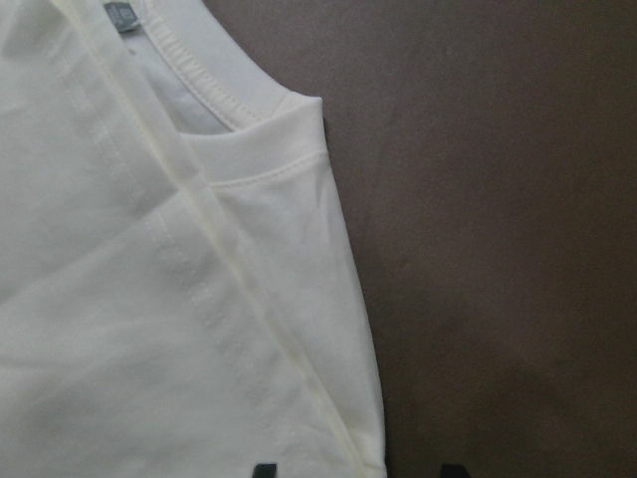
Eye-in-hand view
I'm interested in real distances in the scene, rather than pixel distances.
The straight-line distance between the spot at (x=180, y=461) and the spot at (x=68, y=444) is 43 mm.
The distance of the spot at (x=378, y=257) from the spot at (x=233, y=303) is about 58 mm.
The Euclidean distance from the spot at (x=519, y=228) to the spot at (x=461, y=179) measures 28 mm.
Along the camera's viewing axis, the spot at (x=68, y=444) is 170 mm out.
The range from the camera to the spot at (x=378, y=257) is 175 mm.
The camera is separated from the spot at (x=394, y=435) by 164 mm.
